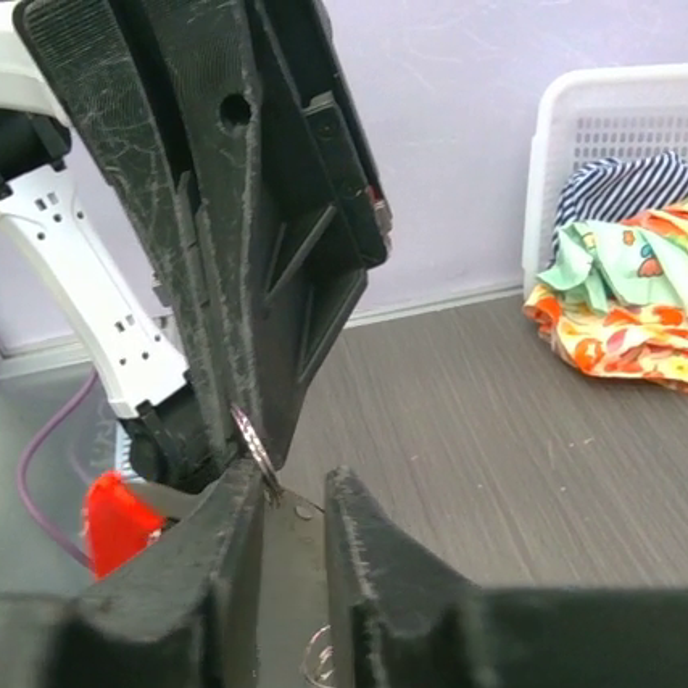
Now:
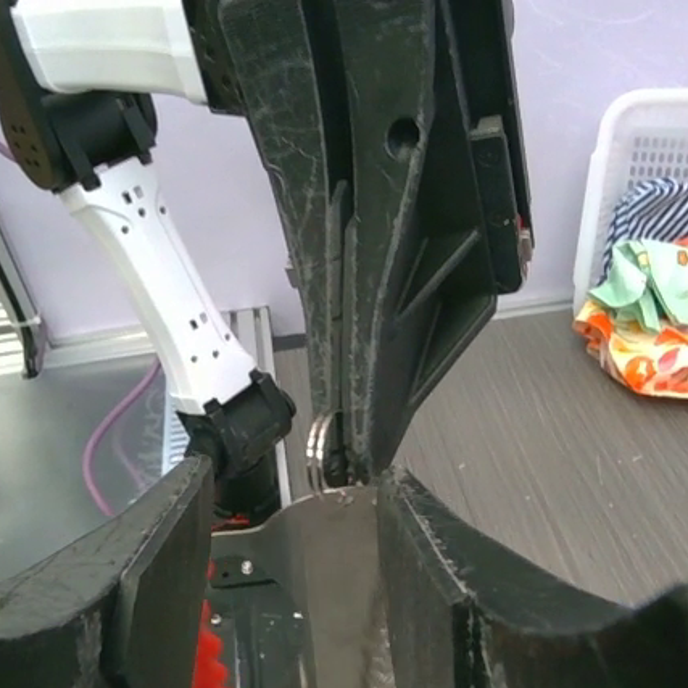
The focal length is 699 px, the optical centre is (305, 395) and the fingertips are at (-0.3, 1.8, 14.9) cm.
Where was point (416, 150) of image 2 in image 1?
[250, 124]
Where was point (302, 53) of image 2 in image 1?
[117, 49]
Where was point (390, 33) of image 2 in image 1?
[201, 13]
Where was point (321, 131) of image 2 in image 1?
[152, 123]
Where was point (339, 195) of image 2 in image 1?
[184, 185]
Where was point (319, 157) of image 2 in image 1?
[156, 148]
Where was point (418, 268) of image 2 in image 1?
[280, 248]
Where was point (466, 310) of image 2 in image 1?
[338, 285]
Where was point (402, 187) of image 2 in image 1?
[243, 162]
